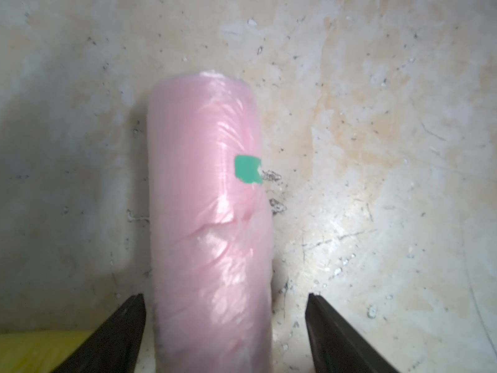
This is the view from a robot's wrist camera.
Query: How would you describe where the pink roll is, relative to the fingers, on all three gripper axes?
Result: Left by 7 mm, up by 45 mm and forward by 2 mm
